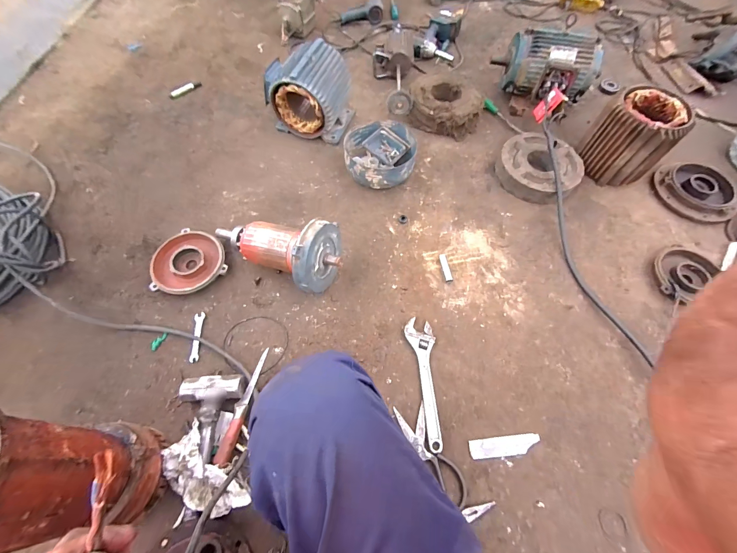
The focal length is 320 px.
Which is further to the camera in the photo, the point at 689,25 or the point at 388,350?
the point at 689,25

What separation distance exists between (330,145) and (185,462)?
3.072ft

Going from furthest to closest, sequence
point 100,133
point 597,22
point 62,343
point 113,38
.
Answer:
point 597,22
point 113,38
point 100,133
point 62,343

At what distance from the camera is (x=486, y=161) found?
1.05 m

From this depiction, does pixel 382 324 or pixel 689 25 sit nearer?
pixel 382 324

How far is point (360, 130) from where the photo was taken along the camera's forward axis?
3.320 feet

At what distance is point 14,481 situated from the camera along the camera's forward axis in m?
0.36

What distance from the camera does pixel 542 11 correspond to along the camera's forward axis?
1516mm

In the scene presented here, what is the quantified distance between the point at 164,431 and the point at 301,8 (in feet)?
4.90

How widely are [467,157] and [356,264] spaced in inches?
21.37

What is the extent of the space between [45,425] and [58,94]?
121.0 centimetres

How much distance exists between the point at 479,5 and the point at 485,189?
1114mm

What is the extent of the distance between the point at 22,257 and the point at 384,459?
94.9 centimetres

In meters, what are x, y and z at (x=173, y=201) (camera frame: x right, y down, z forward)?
(-0.580, -0.223, 0.951)

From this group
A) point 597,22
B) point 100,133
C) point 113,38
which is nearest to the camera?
point 100,133

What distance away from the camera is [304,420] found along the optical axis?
10.71 inches

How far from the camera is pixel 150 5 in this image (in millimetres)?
1357

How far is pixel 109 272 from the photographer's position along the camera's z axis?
2.741ft

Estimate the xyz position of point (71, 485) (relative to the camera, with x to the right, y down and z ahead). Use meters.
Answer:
(-0.410, 0.289, 0.441)

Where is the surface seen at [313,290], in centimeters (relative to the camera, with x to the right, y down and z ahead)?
(-12.8, 3.2, 74.8)

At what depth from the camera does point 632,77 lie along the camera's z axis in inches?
52.53

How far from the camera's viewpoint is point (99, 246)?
0.87 metres
